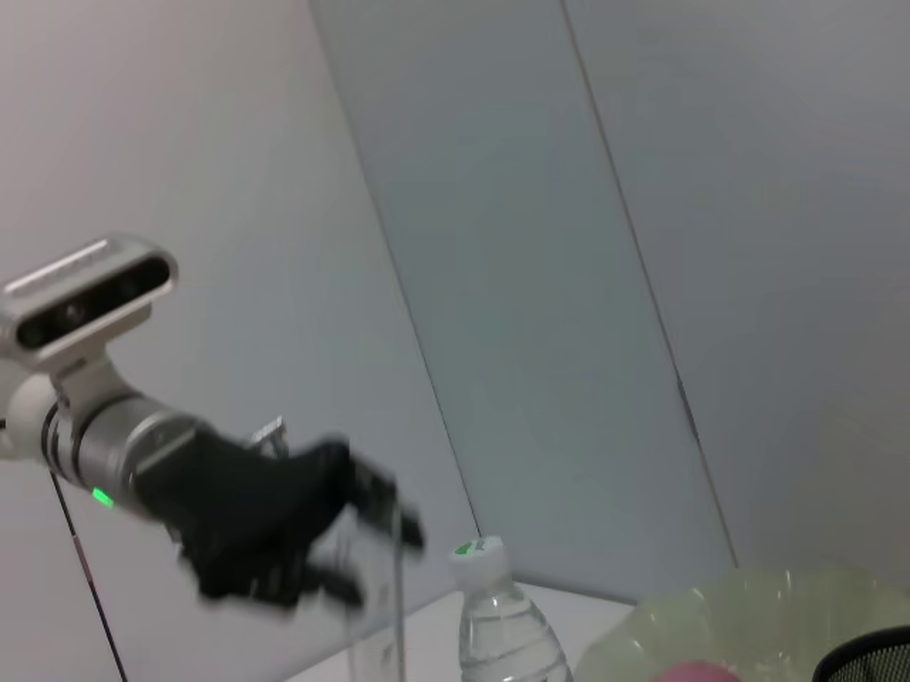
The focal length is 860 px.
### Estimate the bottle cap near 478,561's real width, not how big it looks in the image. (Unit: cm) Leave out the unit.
2.9

